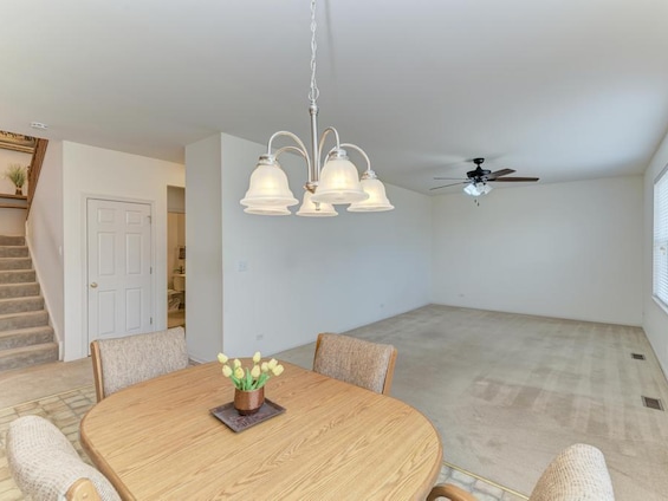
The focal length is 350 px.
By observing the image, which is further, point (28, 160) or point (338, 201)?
point (28, 160)

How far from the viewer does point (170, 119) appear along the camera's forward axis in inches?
133

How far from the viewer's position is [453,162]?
4.99m

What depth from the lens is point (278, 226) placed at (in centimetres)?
445

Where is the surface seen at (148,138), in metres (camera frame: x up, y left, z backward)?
(1.26, 2.08, -3.97)

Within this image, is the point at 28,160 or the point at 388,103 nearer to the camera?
the point at 388,103

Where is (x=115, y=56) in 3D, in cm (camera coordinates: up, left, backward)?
(125, 140, -227)

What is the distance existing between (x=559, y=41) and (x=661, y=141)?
10.2ft

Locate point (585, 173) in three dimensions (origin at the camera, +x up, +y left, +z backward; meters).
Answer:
(1.27, -4.11, -5.68)

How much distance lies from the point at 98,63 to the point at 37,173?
140 inches

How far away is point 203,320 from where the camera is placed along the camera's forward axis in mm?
4023

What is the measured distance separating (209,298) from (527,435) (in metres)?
3.24

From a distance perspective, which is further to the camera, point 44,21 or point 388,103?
point 388,103

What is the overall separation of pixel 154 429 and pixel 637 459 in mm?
2868

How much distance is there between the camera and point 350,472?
3.51 ft

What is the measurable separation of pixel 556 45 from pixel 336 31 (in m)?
1.35

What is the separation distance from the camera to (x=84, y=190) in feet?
13.9

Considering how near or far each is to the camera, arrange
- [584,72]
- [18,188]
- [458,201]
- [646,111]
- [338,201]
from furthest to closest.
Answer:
1. [458,201]
2. [18,188]
3. [646,111]
4. [584,72]
5. [338,201]

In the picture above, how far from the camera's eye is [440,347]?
4.70 metres

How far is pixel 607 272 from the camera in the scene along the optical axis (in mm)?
6144

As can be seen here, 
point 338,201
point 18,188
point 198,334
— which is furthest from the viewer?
point 18,188

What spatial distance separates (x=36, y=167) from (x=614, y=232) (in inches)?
358

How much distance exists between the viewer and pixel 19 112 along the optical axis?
10.6 ft
